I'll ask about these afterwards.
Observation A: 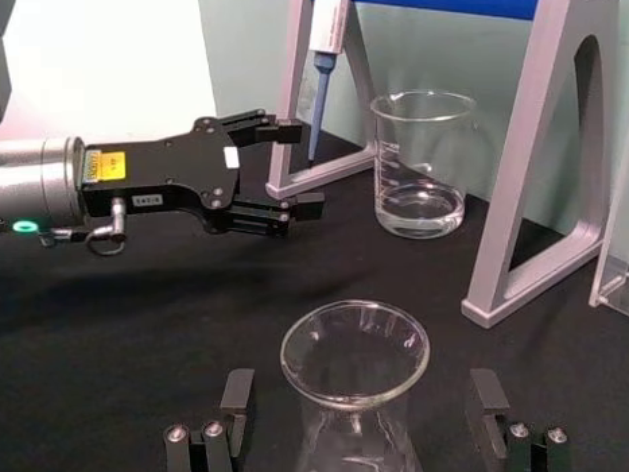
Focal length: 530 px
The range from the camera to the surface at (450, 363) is 353 millimeters.
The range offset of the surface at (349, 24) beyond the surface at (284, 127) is 150 millimeters.
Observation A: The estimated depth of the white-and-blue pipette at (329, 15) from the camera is 453 millimeters.
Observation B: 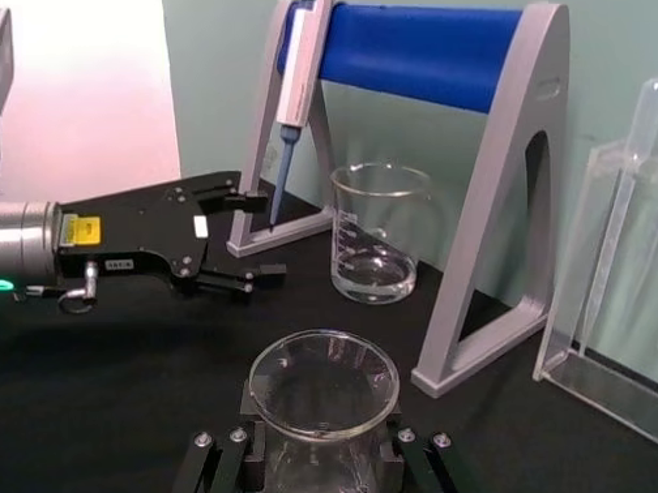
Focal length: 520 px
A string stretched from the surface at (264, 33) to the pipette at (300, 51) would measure 293 millimeters.
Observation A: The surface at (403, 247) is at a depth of 481 millimeters.
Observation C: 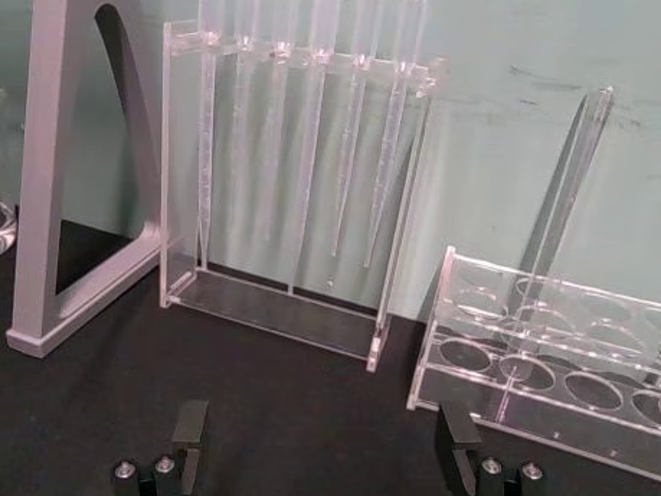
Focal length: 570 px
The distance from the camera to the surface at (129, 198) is 463 millimeters.
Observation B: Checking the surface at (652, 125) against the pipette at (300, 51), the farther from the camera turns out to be the pipette at (300, 51).
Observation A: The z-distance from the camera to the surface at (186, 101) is 1092 millimeters.
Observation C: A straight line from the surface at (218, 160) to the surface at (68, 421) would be 208 millimeters long.
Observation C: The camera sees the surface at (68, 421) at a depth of 285 millimeters.
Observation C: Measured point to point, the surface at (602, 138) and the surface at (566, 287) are 97 millimeters apart.
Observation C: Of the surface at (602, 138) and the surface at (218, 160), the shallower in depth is the surface at (602, 138).
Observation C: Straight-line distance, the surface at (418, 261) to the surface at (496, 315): 63 millimeters.
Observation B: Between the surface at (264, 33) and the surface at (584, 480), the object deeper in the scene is the surface at (264, 33).
